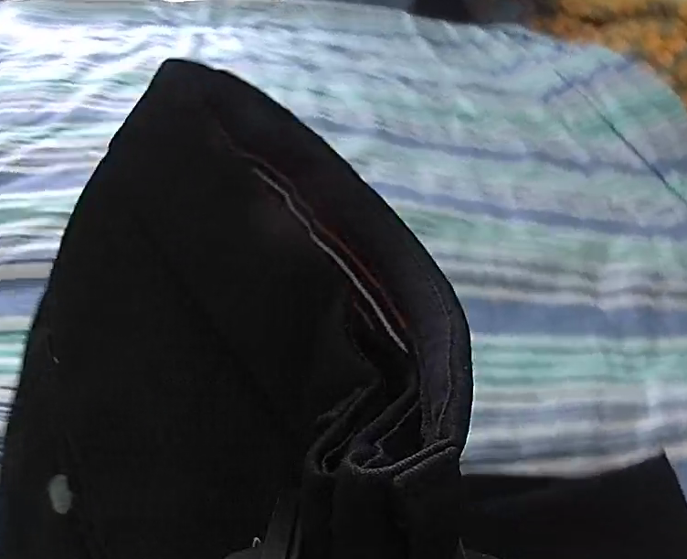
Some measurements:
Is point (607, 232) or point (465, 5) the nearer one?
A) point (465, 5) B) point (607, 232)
B) point (607, 232)
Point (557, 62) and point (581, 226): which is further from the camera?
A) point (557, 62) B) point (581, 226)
A) point (557, 62)
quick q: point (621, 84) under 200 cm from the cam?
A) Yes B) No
A) Yes
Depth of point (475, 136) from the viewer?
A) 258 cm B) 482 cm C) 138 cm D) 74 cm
D) 74 cm
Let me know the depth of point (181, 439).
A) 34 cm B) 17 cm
B) 17 cm
